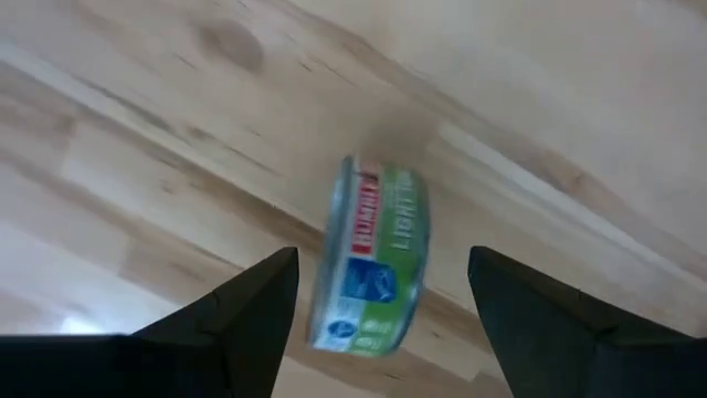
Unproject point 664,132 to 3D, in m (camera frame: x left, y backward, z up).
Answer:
(-0.166, -0.190, 0.037)

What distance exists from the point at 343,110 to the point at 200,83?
7.6 centimetres

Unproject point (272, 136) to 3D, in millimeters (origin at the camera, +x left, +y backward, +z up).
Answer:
(45, -193, 35)

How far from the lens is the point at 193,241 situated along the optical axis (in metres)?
0.211

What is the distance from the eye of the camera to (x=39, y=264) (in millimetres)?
217

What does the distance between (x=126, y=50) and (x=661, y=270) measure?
32.5 cm

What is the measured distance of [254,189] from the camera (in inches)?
7.94

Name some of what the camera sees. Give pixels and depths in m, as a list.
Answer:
- lone green-labelled round tin (373, 262): 0.125 m

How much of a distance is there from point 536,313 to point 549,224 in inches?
5.98

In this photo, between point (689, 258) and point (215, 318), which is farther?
point (689, 258)

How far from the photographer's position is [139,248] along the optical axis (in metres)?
0.213

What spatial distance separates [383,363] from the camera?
0.767 ft

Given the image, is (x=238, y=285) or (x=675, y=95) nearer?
(x=238, y=285)

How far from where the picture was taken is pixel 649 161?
0.195 metres

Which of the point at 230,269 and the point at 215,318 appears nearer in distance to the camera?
the point at 215,318

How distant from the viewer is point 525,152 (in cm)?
19.4

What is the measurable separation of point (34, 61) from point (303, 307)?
0.196m

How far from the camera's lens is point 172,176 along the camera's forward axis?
0.200 metres
